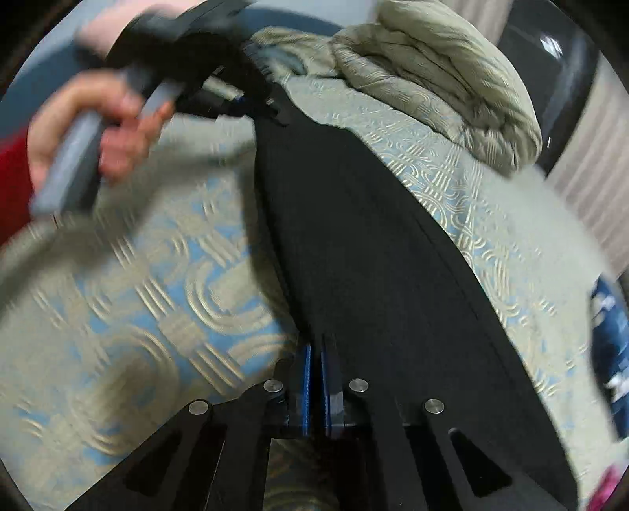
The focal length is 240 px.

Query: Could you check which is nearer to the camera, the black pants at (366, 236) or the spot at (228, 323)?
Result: The spot at (228, 323).
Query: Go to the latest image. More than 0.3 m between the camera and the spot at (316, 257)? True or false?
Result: False.
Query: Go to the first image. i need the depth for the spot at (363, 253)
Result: 0.165 m.
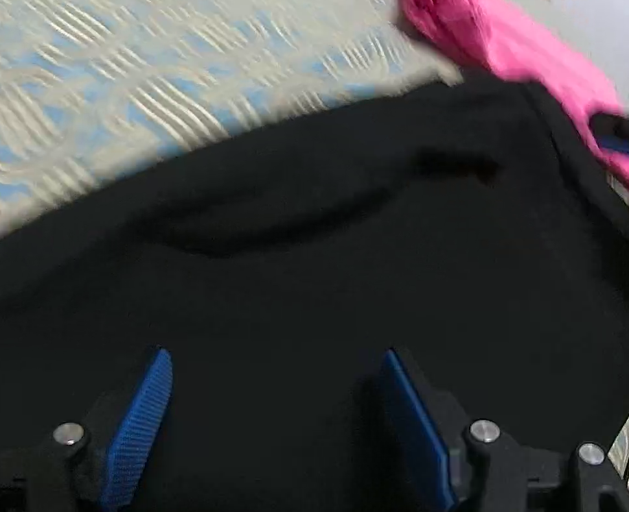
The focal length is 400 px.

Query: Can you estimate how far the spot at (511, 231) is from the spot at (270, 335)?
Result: 0.129 m.
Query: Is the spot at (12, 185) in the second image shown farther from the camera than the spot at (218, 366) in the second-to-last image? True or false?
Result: True.
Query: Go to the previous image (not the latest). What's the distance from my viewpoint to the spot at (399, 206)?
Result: 0.204 m.
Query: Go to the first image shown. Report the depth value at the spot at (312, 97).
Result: 0.354 m.
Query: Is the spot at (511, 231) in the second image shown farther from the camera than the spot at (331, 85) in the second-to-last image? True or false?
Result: False.
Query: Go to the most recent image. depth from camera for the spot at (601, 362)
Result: 0.159 m.
